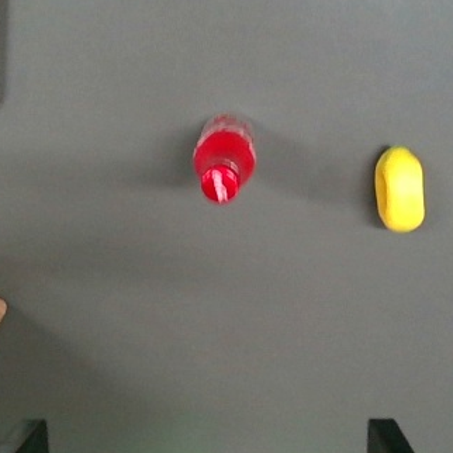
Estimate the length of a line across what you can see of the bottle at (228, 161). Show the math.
Real span ≈ 5.0 cm
Edges: (195, 145), (252, 173)
Span in the image = sqrt((252 - 195)^2 + (173 - 145)^2) = 64 px
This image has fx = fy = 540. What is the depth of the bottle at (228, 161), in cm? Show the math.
Depth = focal length * real span / span in the image = 540 * 5.0 / 64 = 42.2 cm
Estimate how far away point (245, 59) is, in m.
0.52
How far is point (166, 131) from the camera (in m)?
0.55
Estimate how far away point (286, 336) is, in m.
0.63
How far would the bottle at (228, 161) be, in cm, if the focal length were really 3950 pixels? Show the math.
Depth = focal length * real span / span in the image = 3950 * 5.0 / 64 = 308.6 cm
